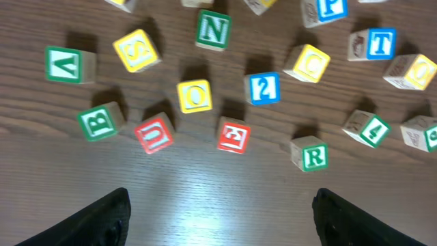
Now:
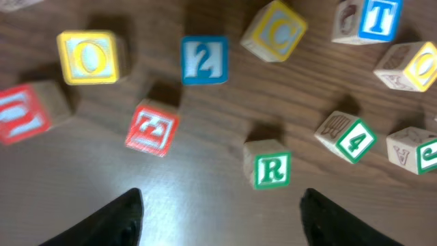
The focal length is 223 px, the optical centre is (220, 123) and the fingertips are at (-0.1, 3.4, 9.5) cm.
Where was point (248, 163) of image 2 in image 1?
[295, 154]
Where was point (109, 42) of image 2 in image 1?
[206, 86]
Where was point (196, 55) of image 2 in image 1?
[258, 86]
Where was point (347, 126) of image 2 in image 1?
[366, 120]
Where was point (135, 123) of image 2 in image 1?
[222, 133]
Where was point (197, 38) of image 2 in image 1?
[258, 75]
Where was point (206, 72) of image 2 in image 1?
[266, 96]
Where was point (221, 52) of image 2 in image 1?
[275, 83]
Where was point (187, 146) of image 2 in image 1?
[251, 146]
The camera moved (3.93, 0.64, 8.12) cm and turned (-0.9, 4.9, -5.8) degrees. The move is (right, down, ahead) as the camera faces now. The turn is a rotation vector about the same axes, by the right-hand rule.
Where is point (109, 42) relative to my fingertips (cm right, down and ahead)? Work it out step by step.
Same point in image 1: (206, 86)
Lens distortion: small
With the camera's turn undone = (206, 86) rotated by (0.9, -4.9, 5.8) degrees = (191, 80)
Disparity in x = 191 - 109 = 82 px
Pixels from centre = 191 - 220 = -29 px
Depth = (focal length * move right - pixels from centre * move ahead) / disparity = (223 * 3.93 - (-29) * 8.12) / 82 = (876.39 - (-235.48)) / 82 = 1111.87 / 82 = 13.6 cm
Right of the camera = (x - centre x) * depth / focal length = (109 - 220) * 13.6 / 223 = -6.8 cm
Down from the camera = (y - centre y) * depth / focal length = (42 - 123) * 13.6 / 223 = -4.9 cm
Offset = (right, down, depth) - fingertips = (-6.8, -4.9, 13.6) - (-0.1, 3.4, 9.5) = (-6.7, -8.3, 4.1) cm
Between the fingers? no
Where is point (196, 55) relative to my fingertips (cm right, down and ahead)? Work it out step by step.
Same point in image 1: (258, 86)
Lens distortion: small
With the camera's turn undone = (258, 86) rotated by (0.9, -4.9, 5.8) degrees = (242, 86)
Disparity in x = 242 - 196 = 46 px
Pixels from centre = 242 - 220 = 22 px
Depth = (focal length * move right - pixels from centre * move ahead) / disparity = (223 * 3.93 - 22 * 8.12) / 46 = (876.39 - 178.64) / 46 = 697.75 / 46 = 15.2 cm
Right of the camera = (x - centre x) * depth / focal length = (196 - 220) * 15.2 / 223 = -1.6 cm
Down from the camera = (y - centre y) * depth / focal length = (55 - 123) * 15.2 / 223 = -4.6 cm
Offset = (right, down, depth) - fingertips = (-1.6, -4.6, 15.2) - (-0.1, 3.4, 9.5) = (-1.5, -8.0, 5.7) cm
Between the fingers? no
